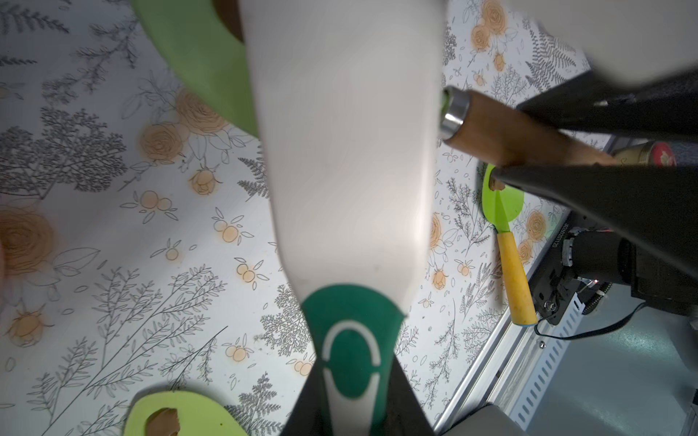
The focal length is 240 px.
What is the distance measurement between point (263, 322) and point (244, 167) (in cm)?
12.6

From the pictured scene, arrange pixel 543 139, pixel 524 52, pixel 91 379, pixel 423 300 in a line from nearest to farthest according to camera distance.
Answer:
pixel 543 139, pixel 91 379, pixel 423 300, pixel 524 52

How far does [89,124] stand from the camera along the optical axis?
0.175 m

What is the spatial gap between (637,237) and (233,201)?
22.8cm

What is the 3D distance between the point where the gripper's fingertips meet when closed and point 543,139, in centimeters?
10.9

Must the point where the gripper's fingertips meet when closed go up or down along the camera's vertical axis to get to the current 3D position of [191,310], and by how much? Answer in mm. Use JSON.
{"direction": "down", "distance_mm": 20}

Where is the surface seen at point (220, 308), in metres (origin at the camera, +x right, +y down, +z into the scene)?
(-0.109, 0.071, 0.201)

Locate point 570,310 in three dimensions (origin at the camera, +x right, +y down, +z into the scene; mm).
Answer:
(319, 128, 359)

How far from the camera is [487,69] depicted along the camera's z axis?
0.313 m

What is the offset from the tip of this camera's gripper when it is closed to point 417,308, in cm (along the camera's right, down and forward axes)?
(7.1, 4.4, 17.3)

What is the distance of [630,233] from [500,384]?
32.5cm

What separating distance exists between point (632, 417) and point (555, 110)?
62.0 centimetres

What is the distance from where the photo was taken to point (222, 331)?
20.2cm

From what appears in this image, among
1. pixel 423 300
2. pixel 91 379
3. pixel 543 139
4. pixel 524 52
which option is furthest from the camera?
pixel 524 52

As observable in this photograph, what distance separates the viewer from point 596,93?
8.4 centimetres

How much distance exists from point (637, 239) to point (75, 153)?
299mm

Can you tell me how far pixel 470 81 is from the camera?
0.302 meters

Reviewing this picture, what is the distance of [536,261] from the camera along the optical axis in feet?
1.111

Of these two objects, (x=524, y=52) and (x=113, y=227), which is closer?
(x=113, y=227)

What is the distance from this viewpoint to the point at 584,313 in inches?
14.55

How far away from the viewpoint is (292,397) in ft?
0.721

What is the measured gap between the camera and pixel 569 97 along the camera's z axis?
0.089 meters

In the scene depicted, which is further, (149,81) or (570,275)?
(570,275)

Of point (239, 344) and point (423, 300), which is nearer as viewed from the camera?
point (239, 344)

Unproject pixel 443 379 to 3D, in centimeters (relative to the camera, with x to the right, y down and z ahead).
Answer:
(10.3, 17.3, 27.9)

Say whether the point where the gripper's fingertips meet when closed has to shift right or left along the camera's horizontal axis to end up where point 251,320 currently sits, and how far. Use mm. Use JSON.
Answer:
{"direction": "left", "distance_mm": 86}

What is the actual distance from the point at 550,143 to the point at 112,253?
271 millimetres
